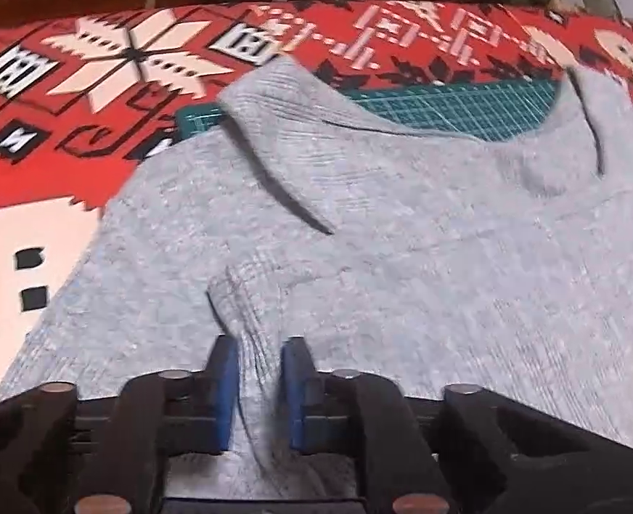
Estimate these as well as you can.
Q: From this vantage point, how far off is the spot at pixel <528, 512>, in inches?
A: About 2.3 in from the camera.
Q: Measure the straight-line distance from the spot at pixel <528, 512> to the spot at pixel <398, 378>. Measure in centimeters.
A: About 11.6 cm, straight-line.
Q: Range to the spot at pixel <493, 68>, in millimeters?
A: Its depth is about 335 mm.
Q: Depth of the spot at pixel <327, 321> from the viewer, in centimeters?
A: It's roughly 18.1 cm from the lens.
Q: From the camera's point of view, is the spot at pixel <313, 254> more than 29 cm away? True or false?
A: False
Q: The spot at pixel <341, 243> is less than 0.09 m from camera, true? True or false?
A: False
